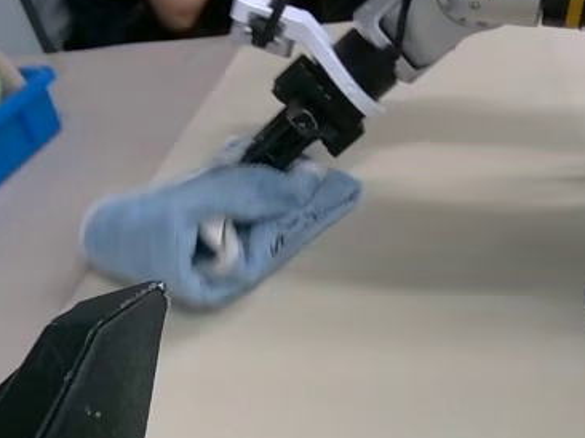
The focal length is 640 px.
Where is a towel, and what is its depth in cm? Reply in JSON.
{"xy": [208, 234], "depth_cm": 36.4}
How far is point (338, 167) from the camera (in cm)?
47.4
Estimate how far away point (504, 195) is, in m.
0.410
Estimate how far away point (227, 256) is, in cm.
36.6
